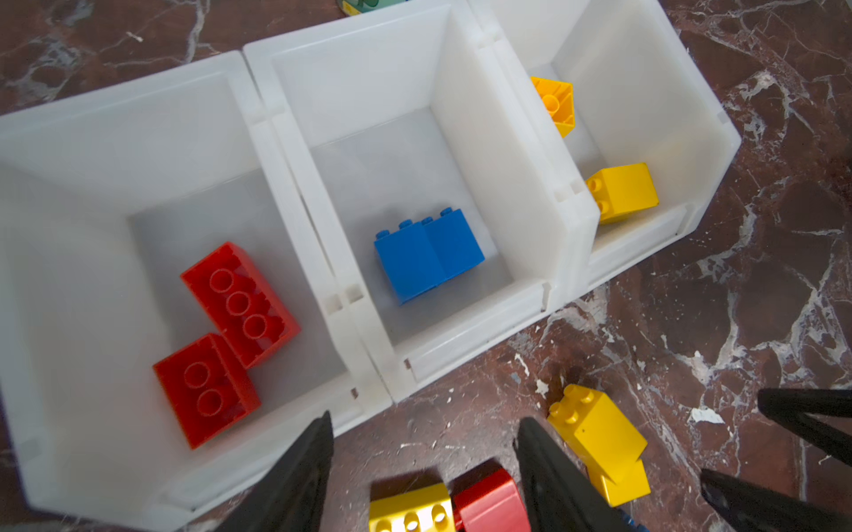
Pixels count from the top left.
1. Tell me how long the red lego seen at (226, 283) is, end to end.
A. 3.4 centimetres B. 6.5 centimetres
B
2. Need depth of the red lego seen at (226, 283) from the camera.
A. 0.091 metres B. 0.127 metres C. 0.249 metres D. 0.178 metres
D
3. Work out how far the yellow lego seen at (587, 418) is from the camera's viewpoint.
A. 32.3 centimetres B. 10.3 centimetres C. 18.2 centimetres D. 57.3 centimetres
C
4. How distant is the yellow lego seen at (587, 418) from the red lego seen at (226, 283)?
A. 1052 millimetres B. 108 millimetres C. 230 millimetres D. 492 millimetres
C
